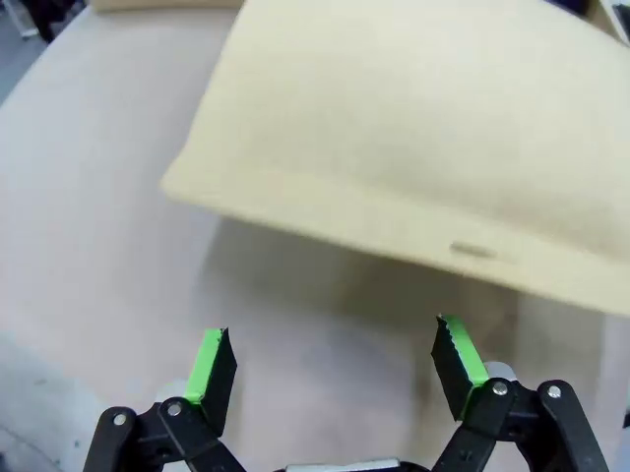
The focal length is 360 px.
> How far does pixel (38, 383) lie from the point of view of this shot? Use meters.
Approx. 0.165 meters
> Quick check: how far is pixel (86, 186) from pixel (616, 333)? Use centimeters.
Approx. 37.6 centimeters
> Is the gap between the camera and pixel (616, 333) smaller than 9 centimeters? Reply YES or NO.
NO
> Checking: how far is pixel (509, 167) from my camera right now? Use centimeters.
Approx. 11.6 centimeters
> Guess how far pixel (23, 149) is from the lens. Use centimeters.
Approx. 23.1 centimeters
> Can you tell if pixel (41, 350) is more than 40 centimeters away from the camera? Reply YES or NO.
NO
